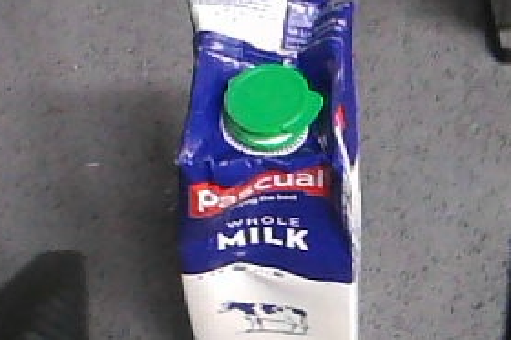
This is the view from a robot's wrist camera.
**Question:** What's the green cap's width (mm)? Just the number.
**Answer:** 34

